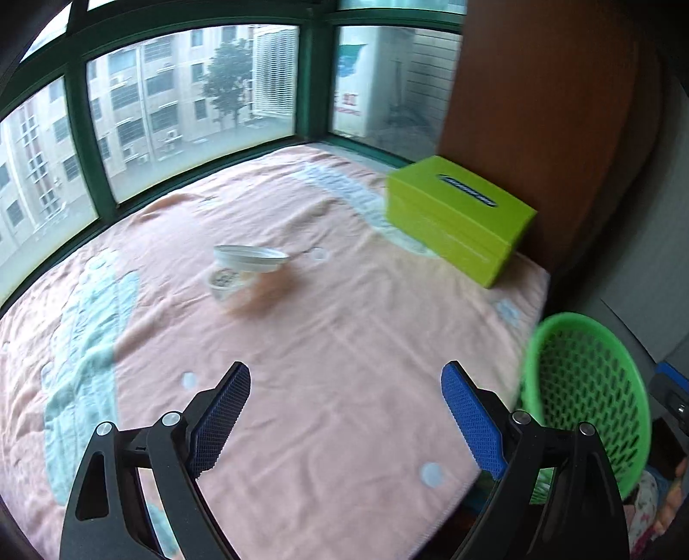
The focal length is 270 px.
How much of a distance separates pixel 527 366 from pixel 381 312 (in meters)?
0.178

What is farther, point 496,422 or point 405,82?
point 405,82

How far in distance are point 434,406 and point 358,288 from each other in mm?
165

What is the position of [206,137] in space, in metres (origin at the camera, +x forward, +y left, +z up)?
(0.520, 0.349, 0.394)

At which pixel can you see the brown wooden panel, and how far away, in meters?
[538, 121], 0.258 meters

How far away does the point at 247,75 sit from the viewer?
1.566ft

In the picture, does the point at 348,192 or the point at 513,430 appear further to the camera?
the point at 348,192

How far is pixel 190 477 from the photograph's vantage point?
4.8 cm

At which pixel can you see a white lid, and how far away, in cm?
(251, 254), 29.1 cm

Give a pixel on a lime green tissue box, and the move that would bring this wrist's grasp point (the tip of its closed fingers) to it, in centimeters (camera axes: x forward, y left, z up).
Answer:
(457, 216), offset (18.4, -14.8, 13.6)

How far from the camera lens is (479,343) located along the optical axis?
0.279m

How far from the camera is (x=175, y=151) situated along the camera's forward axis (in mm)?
479

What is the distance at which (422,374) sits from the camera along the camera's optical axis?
0.832ft

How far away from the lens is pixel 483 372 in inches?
10.00

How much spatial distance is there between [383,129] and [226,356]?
1.015m

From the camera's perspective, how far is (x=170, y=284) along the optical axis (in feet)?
1.023

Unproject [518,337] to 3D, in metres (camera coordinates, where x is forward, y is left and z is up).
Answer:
(0.283, -0.223, -0.057)

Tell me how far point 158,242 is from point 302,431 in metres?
0.386

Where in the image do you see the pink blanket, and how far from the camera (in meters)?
(327, 345), 0.272 meters

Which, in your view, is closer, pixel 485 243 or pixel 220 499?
pixel 220 499

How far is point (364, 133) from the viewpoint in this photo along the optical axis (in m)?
0.878

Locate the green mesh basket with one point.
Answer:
[590, 396]
